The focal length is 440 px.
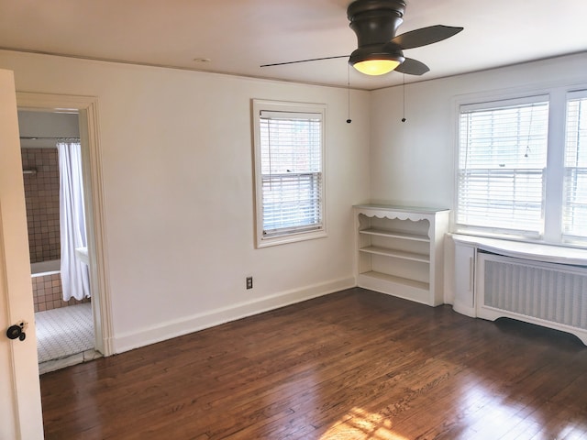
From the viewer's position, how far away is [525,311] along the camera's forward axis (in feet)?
13.3

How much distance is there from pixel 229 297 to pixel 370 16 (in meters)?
2.98

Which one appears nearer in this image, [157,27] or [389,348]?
[157,27]

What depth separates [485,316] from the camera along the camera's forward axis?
14.2ft

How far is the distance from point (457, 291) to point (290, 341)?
6.05 ft

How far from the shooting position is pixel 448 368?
132 inches

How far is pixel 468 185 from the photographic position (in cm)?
471

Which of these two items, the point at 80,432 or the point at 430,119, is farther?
the point at 430,119

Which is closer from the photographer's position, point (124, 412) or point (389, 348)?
point (124, 412)

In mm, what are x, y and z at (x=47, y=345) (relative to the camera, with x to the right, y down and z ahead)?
(-2211, 1124, 3984)

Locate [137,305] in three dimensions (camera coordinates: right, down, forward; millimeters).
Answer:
(-1367, 750, 3881)

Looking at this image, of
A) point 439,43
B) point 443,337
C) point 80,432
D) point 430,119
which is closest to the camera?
point 80,432

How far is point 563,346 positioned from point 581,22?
250 cm

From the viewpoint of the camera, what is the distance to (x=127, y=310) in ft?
12.6

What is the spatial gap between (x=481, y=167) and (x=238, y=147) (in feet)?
8.19

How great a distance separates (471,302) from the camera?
14.5 ft

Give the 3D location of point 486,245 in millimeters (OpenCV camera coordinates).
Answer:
(1838, 240, 4227)

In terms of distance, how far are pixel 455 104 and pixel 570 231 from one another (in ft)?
5.55

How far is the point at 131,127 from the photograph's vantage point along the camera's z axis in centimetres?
372

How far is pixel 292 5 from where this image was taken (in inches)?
94.9

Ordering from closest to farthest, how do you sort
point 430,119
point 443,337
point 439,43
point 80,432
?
point 80,432 < point 439,43 < point 443,337 < point 430,119

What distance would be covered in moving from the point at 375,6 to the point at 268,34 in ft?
2.73

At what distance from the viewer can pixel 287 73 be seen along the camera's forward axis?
4.34 m
